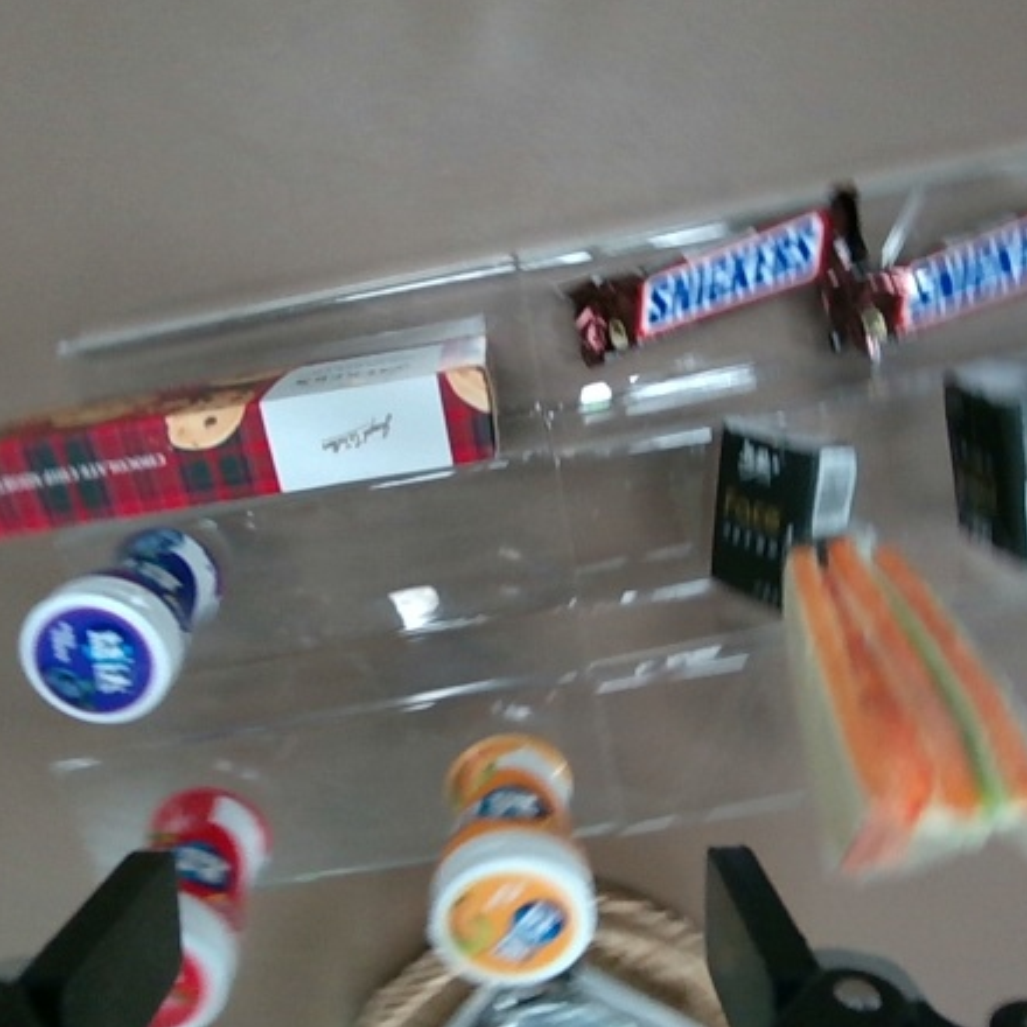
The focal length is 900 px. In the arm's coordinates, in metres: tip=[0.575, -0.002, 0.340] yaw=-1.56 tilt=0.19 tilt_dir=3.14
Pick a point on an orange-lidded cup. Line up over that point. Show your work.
Orange-lidded cup: at (509, 892)
Spot straight below the gripper: (492, 447)
Gap right in the image ≈ 0.008 m
Gap up in the image ≈ -0.096 m
Image right, in the arm's axes = (cos(yaw), sin(yaw)) = (cos(-1.56), sin(-1.56)) = (0.011, -1.000)
Image up, in the arm's axes = (-sin(yaw), cos(yaw)) = (1.000, 0.011)
Move = gap right · image right + gap up · image up = 0.008 · (0.011, -1.000) + (-0.096) · (1.000, 0.011) = (-0.096, -0.009) m
Target = tip + move = (0.575, -0.002) + (-0.096, -0.009) = (0.479, -0.011) m
Length of the move = √((-0.096)² + (-0.009)²) = 0.096 m
Lined up before the move (within 0.02 m)? 0.096 ≥ 0.02, so no
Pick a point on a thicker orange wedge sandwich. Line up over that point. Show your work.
Thicker orange wedge sandwich: at (930, 710)
Spot straight below the gripper: (492, 447)
Gap right in the image ≈ 0.158 m
Gap up in the image ≈ -0.059 m
Image right, in the arm's axes = (cos(yaw), sin(yaw)) = (cos(-1.56), sin(-1.56)) = (0.011, -1.000)
Image up, in the arm's axes = (-sin(yaw), cos(yaw)) = (1.000, 0.011)
Move = gap right · image right + gap up · image up = 0.158 · (0.011, -1.000) + (-0.059) · (1.000, 0.011) = (-0.057, -0.159) m
Target = tip + move = (0.575, -0.002) + (-0.057, -0.159) = (0.518, -0.161) m
Length of the move = √((-0.057)² + (-0.159)²) = 0.169 m
Lined up before the move (within 0.02 m)? 0.169 ≥ 0.02, so no
